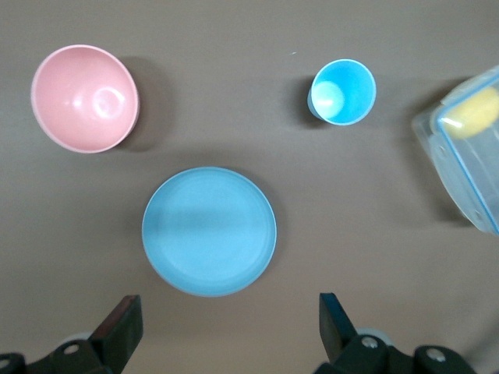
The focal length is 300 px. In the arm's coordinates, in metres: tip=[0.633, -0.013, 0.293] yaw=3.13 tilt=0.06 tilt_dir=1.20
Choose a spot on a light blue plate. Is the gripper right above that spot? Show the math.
Light blue plate: at (208, 231)
Where the gripper would land: (246, 194)
Offset right in the image ≈ -0.059 m
Offset up in the image ≈ -0.059 m
Image right, in the arm's axes = (cos(yaw), sin(yaw)) = (cos(3.13), sin(3.13)) = (-1.000, 0.012)
Image up, in the arm's axes = (-sin(yaw), cos(yaw)) = (-0.012, -1.000)
Move = offset right × image right + offset up × image up = -0.059 × (-1.000, 0.012) + (-0.059) × (-0.012, -1.000) = (0.060, 0.058) m
Goal = tip + move = (0.633, -0.013) + (0.060, 0.058) = (0.693, 0.045) m
Distance to move = √(0.060² + 0.058²) = 0.083 m
Lined up (within 0.02 m)? 0.083 ≥ 0.02, so no
